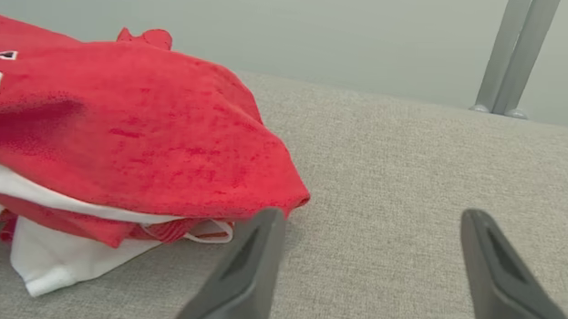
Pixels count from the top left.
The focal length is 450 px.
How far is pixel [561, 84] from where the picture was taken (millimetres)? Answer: 657mm, roughly.
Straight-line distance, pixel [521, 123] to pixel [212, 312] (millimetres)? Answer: About 418mm.
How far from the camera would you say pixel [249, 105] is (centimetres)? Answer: Somewhere near 24.2cm.
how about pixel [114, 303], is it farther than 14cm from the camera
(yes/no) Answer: yes
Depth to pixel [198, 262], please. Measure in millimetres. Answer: 234mm from the camera.
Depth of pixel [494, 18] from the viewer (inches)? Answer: Approximately 24.8in.
